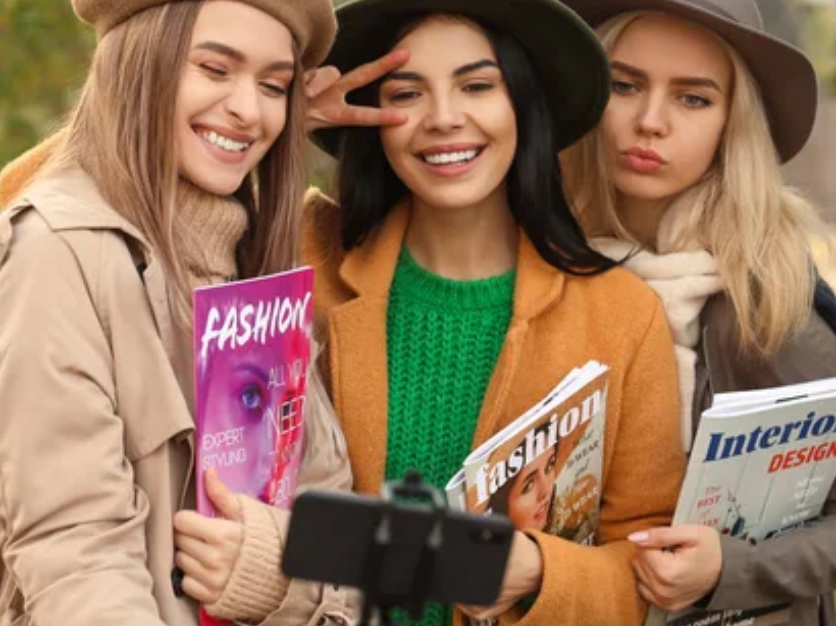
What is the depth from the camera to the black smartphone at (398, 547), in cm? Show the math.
Opposite edges: (289, 515), (504, 578)
Real span across the line of sight ≈ 20.9 cm
Apparent span = sqrt((504 - 289)^2 + (578 - 515)^2) = 224 px
Focal length ≈ 1670 px
Depth = focal length * real span / apparent span = 1670 * 20.9 / 224 = 155.8 cm
